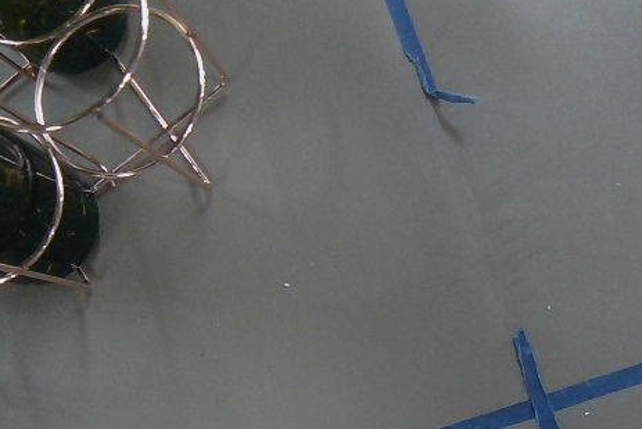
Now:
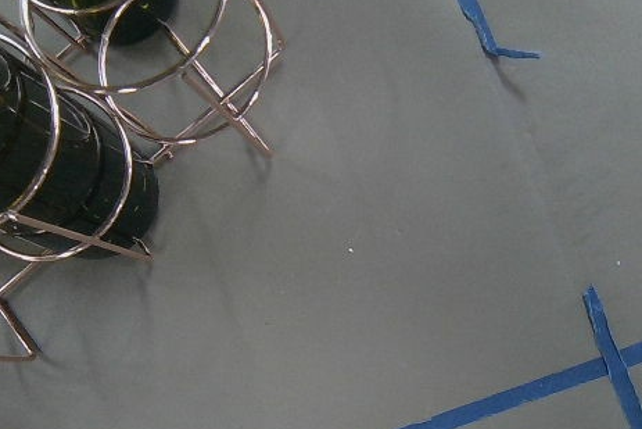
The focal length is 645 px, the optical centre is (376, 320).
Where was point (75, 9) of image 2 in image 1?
[21, 39]
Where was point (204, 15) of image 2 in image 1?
[153, 47]
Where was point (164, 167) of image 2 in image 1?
[106, 196]
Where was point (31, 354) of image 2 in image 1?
out of view
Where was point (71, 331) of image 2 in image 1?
[8, 355]
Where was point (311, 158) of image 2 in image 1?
[252, 192]
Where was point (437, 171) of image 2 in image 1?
[375, 209]
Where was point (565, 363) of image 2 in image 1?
[493, 404]
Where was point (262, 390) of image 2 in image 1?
[195, 422]
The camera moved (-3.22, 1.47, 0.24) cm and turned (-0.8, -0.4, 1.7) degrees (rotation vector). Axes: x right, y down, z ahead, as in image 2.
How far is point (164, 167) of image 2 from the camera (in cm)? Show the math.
In image 1: (106, 196)
Lens distortion: small
With the camera's turn undone = (106, 196) rotated by (0.8, 0.4, -1.7) degrees = (107, 195)
Disparity in x = 107 − 164 = -57 px
Pixels from centre = 107 − 376 = -269 px
Depth = (focal length × move right − pixels from centre × move ahead) ÷ disparity = (645 × (-3.22) − (-269) × 0.24) ÷ (-57) = (-2076.9 − (-64.56)) ÷ (-57) = -2012.34 ÷ (-57) = 35.3 cm
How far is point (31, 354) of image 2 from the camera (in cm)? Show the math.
In image 1: out of view, so can't triangulate
Estimated depth ≈ 35.7 cm
